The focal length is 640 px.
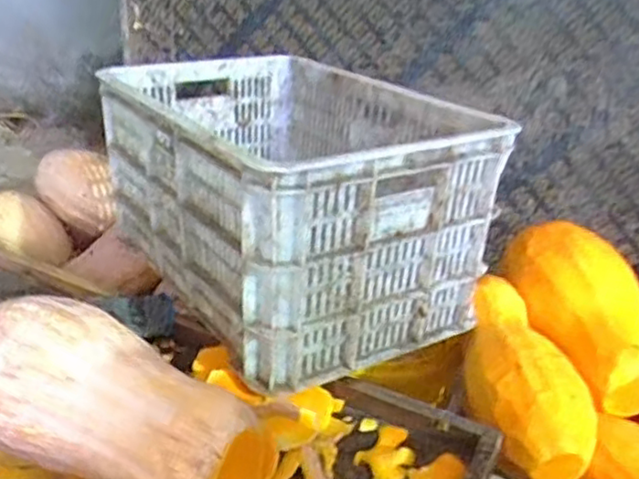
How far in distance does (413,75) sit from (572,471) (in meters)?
1.017

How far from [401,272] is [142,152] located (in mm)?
405

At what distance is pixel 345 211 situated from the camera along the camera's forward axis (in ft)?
2.204

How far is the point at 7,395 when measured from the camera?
1.909 feet

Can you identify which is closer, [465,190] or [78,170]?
[465,190]

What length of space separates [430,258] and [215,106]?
535mm

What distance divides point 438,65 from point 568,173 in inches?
14.86

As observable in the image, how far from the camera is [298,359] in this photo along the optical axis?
0.718m

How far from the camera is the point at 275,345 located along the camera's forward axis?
69.6 cm

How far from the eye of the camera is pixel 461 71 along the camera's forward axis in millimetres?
1468

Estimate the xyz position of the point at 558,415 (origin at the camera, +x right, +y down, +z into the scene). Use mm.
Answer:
(273, 203, 740)

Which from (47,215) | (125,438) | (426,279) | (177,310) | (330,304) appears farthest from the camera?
(47,215)

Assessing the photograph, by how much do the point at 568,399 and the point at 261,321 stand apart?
1.218ft

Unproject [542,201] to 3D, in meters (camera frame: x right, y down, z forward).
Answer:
(0.510, -0.084, 1.509)

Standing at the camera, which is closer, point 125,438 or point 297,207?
point 125,438

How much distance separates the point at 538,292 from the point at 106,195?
803 millimetres

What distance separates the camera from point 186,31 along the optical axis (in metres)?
1.645

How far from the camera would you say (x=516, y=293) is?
917 millimetres

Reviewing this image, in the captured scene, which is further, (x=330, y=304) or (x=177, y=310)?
(x=177, y=310)

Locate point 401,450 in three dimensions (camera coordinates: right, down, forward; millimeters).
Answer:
(88, 227, 680)

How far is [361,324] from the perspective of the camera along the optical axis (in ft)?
2.488

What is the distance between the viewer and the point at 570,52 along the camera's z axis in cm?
140.3

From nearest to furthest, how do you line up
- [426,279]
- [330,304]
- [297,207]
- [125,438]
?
[125,438], [297,207], [330,304], [426,279]
